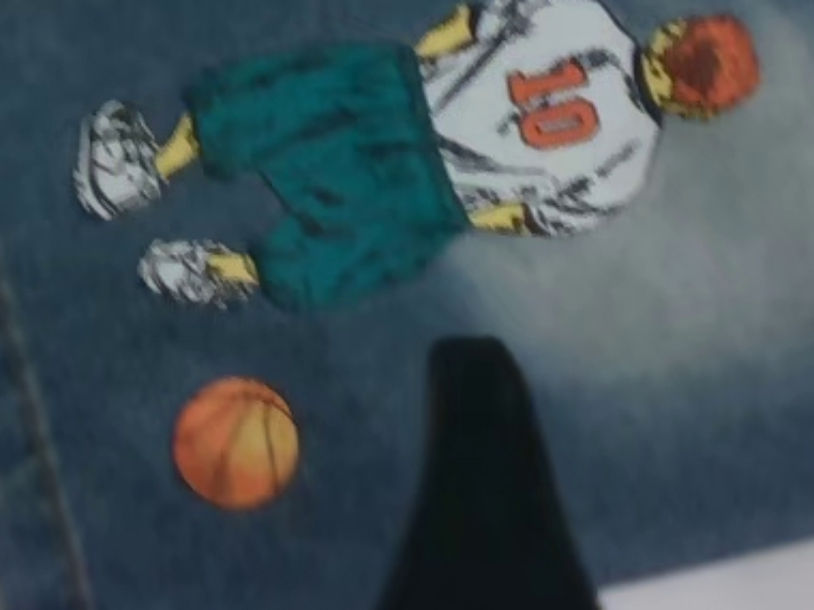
Would a ruler show the orange ball @ [236, 441] as wider than 1 cm? Answer yes or no.
Yes

What's the z-distance of the printed leg @ [427, 138] from the camera? A rough figure will do.
Roughly 28 cm

Calculate the distance from the printed leg @ [427, 138] to the orange ball @ [236, 441]. A rough figure will do.
Roughly 8 cm

